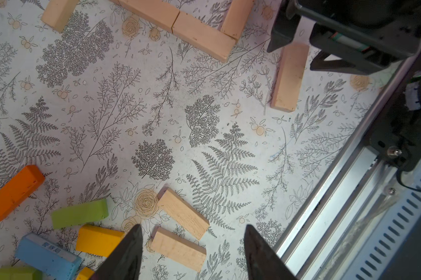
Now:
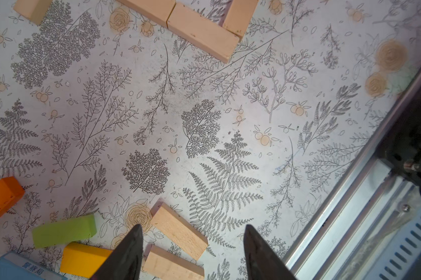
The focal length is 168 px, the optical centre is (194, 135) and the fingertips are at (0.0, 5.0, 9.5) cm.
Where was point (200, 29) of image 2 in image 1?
[201, 34]
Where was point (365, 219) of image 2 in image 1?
[355, 202]
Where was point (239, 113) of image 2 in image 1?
[237, 107]
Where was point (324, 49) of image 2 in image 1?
[312, 49]
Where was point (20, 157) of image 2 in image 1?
[41, 147]
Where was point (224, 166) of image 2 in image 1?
[223, 154]
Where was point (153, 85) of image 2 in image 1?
[159, 82]
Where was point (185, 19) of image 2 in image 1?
[188, 25]
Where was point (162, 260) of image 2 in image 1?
[168, 239]
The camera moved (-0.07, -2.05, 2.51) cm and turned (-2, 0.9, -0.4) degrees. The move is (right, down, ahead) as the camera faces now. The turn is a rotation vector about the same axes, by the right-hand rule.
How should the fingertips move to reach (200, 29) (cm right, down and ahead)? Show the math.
Same point in image 1: (201, 34)
Lens distortion: small
With the camera's turn undone = (201, 34) rotated by (2, -0.9, 0.4) degrees = (199, 26)
Disparity in y = 26 - 29 = -3 px, too small to triangulate
Estimated depth ≈ 20.8 cm
Right of the camera ≈ 0.7 cm
Down from the camera ≈ -12.4 cm
Offset = (right, down, depth) - fingertips = (0.7, -12.4, 20.8) - (0.0, 5.0, 9.5) = (0.7, -17.4, 11.3) cm
Between the fingers? no
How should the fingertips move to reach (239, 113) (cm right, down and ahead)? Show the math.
Same point in image 1: (237, 107)
Lens distortion: small
With the camera's turn undone = (237, 107) rotated by (2, -0.9, 0.4) degrees = (235, 101)
Disparity in y = 101 - 113 = -12 px
Pixels from centre = 101 - 135 = -34 px
Depth = (focal length × move down - pixels from centre × move ahead) / disparity = (168 × (-2.05) - (-34) × 2.51) / (-12) = (-344.4 - (-85.34)) / (-12) = -259.06 / (-12) = 21.6 cm
Right of the camera = (x - centre x) × depth / focal length = (239 - 194) × 21.6 / 168 = 5.8 cm
Down from the camera = (y - centre y) × depth / focal length = (113 - 135) × 21.6 / 168 = -2.8 cm
Offset = (right, down, depth) - fingertips = (5.8, -2.8, 21.6) - (0.0, 5.0, 9.5) = (5.8, -7.8, 12.1) cm
Between the fingers? no
